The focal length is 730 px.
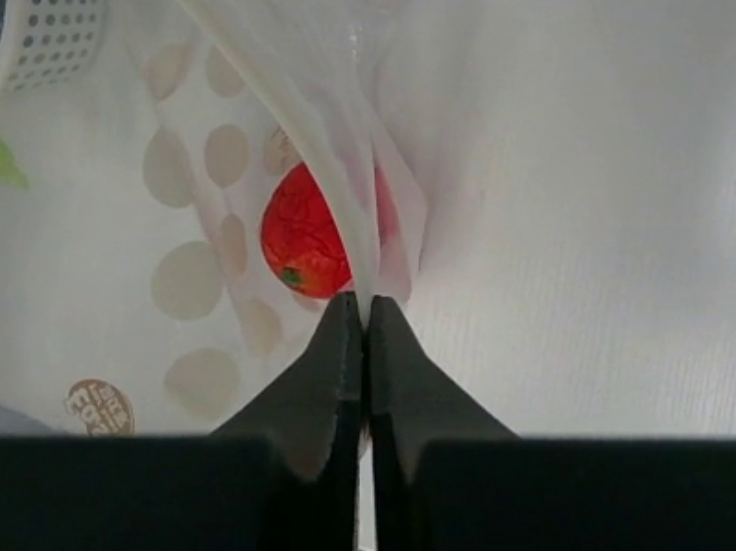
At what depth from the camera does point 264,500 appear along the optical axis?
3.8 centimetres

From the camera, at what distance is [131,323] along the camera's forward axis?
0.482m

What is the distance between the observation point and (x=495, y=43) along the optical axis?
1.119 ft

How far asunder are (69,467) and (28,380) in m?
0.557

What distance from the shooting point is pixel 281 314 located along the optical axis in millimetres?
424

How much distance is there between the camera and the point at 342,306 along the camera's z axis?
0.135 metres

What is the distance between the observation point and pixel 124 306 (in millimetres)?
482

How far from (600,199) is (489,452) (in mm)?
320

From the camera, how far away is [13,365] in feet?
1.772

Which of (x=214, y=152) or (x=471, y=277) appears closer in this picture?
(x=471, y=277)

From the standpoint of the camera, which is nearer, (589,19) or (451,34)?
(589,19)

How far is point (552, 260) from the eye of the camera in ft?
1.148

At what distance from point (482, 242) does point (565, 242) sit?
41mm

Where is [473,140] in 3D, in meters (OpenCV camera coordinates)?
(0.052, -0.067, 0.355)

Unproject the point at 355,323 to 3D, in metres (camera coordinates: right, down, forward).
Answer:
(-0.002, 0.008, 0.127)

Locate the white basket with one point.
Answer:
[54,10]

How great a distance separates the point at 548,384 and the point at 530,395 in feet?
0.038

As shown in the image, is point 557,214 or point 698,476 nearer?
point 698,476
